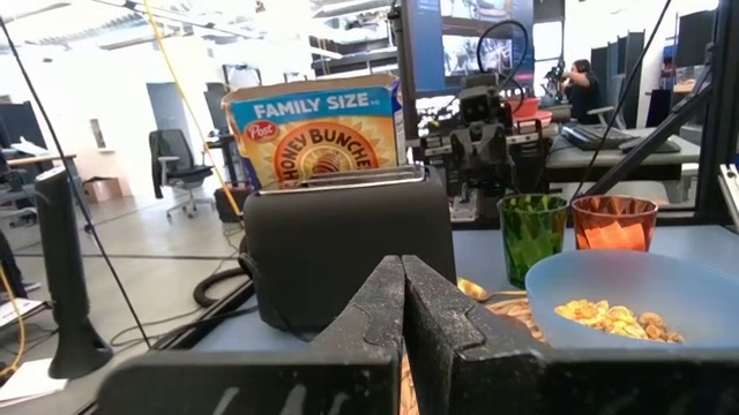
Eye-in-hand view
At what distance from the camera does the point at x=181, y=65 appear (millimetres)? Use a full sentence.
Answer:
The estimated depth of the point at x=181, y=65 from the camera is 4494 mm.
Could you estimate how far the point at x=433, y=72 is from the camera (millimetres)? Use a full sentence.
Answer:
Along the camera's viewing axis, the point at x=433, y=72 is 1059 mm out.
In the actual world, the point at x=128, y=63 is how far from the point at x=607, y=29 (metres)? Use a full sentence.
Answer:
The point at x=128, y=63 and the point at x=607, y=29 are 5.524 m apart.
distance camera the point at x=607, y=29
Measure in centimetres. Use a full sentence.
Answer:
The point at x=607, y=29 sits 380.3 cm from the camera.
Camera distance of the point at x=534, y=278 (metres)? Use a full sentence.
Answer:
Along the camera's viewing axis, the point at x=534, y=278 is 0.380 m out.
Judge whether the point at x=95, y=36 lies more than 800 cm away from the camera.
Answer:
No
